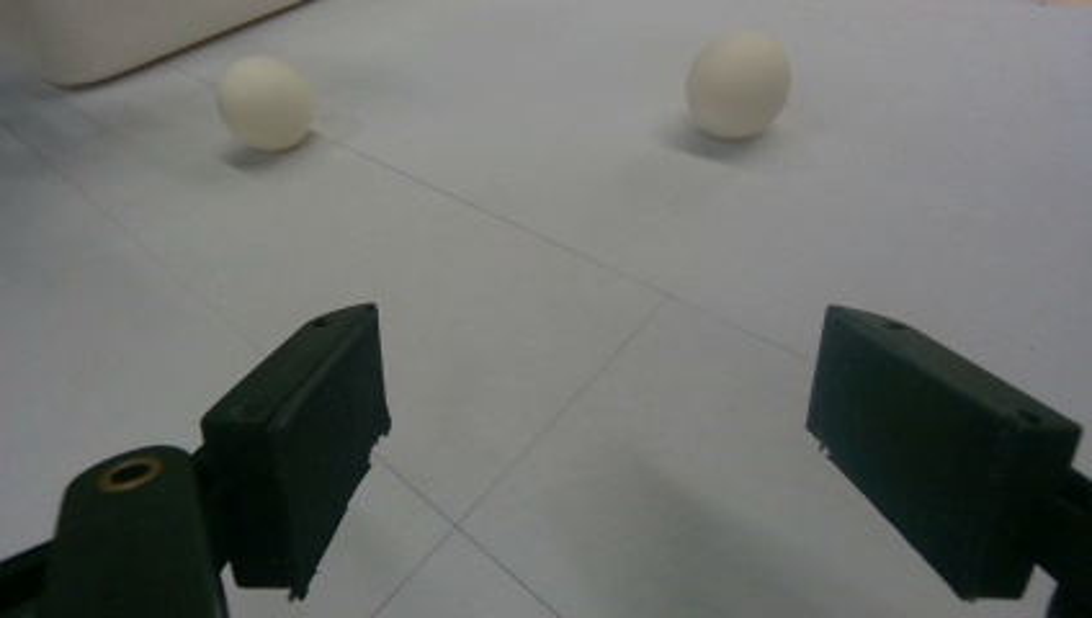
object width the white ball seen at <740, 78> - 0.04 m
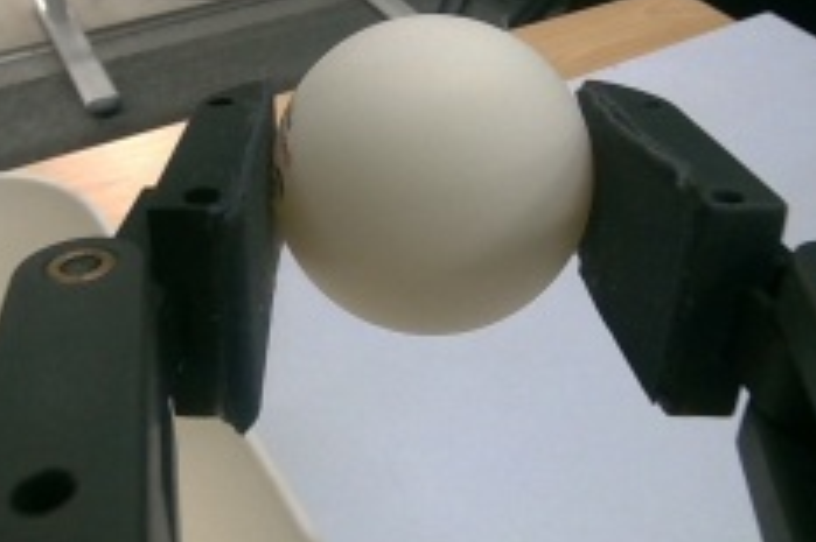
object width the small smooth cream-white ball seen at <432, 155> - 0.04 m
